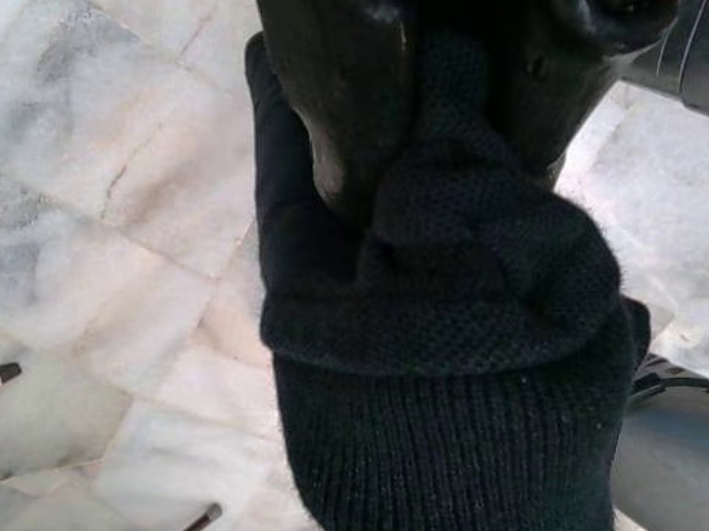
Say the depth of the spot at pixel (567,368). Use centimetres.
approx. 6.0 cm
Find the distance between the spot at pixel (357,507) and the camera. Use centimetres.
approx. 6.6 cm
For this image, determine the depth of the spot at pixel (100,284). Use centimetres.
approx. 84.1 cm
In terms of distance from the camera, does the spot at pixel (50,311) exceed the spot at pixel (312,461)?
yes
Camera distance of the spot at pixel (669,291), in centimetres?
approx. 87.3 cm
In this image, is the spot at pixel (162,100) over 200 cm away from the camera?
no
